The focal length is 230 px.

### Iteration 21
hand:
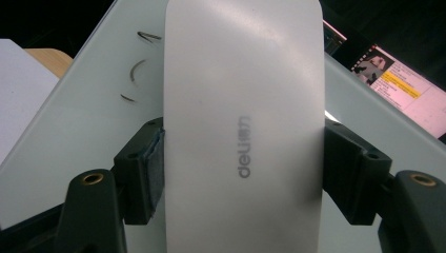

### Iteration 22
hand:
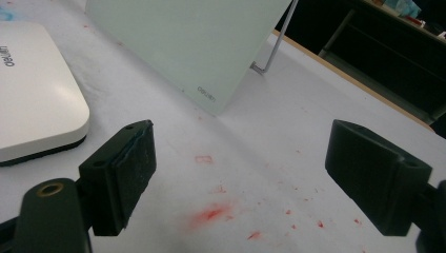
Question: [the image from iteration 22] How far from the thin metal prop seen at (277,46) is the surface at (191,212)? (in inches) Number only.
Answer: 9

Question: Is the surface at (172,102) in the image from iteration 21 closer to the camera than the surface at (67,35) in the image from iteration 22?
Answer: Yes.

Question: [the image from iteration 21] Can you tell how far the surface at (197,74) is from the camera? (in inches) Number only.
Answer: 3

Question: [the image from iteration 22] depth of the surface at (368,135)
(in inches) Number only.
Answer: 3

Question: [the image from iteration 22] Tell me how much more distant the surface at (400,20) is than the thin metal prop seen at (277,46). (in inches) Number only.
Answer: 28

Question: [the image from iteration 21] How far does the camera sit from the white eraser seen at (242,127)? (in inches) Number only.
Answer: 3

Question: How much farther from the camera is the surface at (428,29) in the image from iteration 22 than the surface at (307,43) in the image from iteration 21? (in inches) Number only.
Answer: 37

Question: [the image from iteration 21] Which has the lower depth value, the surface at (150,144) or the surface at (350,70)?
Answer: surface at (150,144)

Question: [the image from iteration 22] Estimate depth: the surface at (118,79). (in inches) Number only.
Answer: 8

